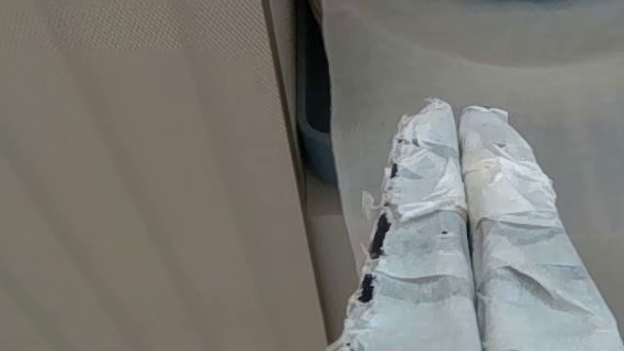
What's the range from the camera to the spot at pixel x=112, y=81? Somewhere near 27.3 cm.
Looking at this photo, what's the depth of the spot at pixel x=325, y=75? Close to 37.1 cm.
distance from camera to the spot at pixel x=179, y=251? The camera is 36.5 cm from the spot at pixel x=179, y=251.
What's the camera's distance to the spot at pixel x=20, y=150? Depth: 30.6 cm.
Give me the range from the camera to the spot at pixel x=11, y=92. I'd estimate 28.0 cm.
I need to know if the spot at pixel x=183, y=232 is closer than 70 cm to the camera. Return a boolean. true
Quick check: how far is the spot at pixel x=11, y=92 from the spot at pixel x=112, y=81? Estimated: 3.9 cm.
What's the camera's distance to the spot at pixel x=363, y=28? The spot at pixel x=363, y=28 sits about 35.7 cm away.
